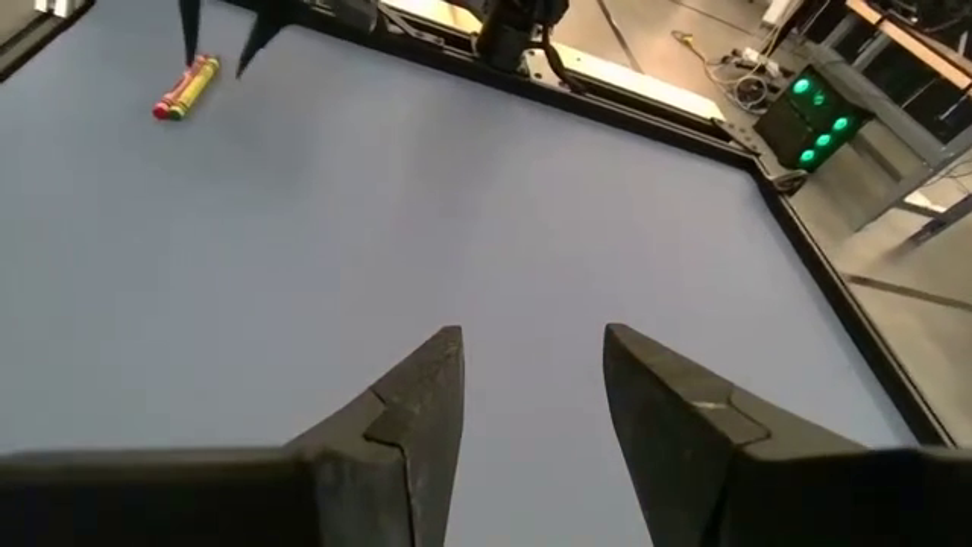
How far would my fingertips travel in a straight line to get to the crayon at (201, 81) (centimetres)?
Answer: 38 centimetres
